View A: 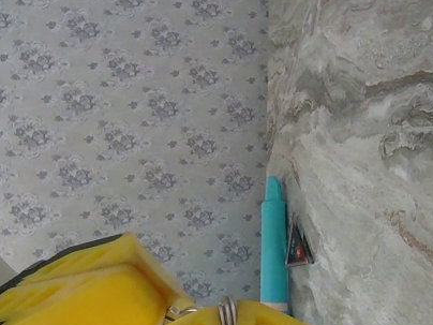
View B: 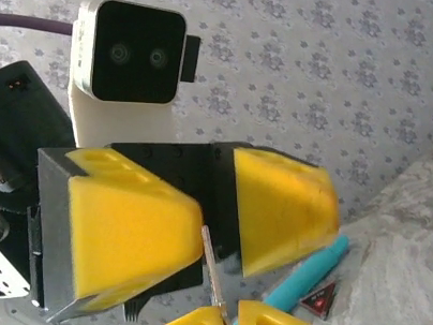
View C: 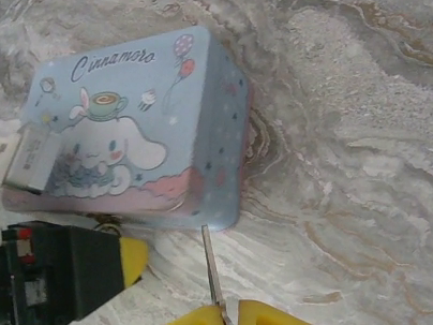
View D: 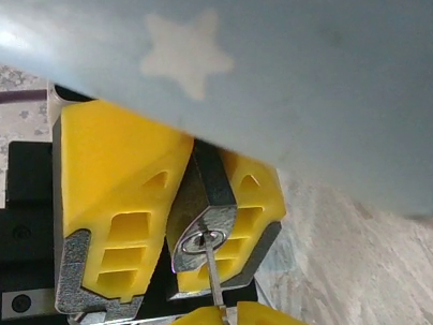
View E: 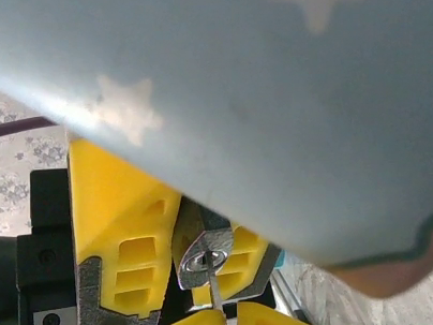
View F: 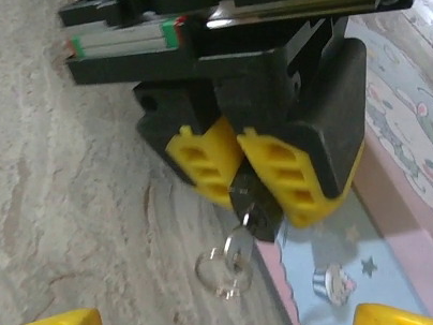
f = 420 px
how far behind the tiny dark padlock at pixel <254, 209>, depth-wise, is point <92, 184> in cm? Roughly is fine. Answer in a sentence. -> My estimate is 5 centimetres.
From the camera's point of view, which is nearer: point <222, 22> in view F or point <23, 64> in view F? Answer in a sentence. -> That's point <222, 22> in view F.
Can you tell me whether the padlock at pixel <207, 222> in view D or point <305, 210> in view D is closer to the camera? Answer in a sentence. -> It's the padlock at pixel <207, 222> in view D.
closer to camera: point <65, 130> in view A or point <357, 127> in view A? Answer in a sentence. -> I'd say point <357, 127> in view A.
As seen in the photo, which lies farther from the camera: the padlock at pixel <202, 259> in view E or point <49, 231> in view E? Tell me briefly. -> Probably point <49, 231> in view E.
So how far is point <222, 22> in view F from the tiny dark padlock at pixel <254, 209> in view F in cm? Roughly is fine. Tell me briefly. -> About 7 centimetres, straight-line.
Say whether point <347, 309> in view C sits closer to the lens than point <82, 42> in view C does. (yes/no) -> Yes.
